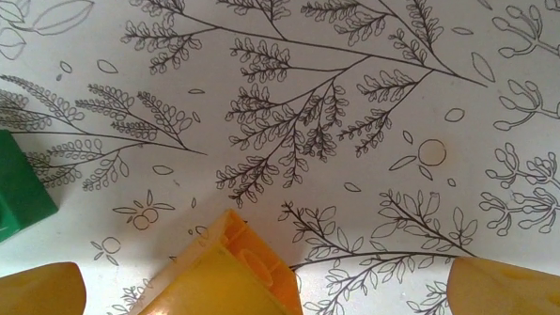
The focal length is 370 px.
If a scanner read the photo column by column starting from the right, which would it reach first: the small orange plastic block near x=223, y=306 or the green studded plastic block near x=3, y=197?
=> the small orange plastic block
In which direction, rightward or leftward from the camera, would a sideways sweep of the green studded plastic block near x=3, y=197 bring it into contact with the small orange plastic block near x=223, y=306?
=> rightward
